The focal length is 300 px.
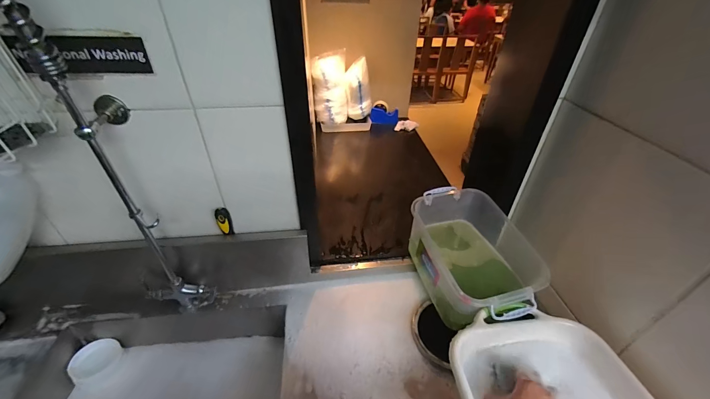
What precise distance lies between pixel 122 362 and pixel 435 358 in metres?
0.858

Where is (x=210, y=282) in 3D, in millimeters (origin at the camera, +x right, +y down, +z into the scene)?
(-410, 236, 857)

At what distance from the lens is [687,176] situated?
19.56 inches

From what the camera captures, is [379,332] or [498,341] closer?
[498,341]

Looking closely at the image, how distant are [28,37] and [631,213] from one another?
1.038m

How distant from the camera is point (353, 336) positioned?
0.784m

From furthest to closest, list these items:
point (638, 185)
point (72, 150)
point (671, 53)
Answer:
point (72, 150) → point (638, 185) → point (671, 53)

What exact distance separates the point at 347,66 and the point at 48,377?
1.569m

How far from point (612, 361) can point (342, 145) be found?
4.718 feet

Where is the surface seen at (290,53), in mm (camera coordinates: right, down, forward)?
(-120, -269, 560)

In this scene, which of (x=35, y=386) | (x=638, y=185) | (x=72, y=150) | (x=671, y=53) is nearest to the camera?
(x=671, y=53)

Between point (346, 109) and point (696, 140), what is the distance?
1.346 m

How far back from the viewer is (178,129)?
63.8 cm

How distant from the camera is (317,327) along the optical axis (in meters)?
0.799

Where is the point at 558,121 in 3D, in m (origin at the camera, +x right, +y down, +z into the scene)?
(0.479, -0.183, 0.714)

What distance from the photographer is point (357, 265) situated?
3.048 feet

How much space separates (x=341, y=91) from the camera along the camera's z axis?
5.181 ft

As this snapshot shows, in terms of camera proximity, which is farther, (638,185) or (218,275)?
(218,275)

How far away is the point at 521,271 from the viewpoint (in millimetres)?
798

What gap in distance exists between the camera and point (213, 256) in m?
0.830

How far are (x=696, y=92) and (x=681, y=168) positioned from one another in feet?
0.401

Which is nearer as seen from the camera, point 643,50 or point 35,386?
point 643,50

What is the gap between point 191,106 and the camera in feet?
1.970
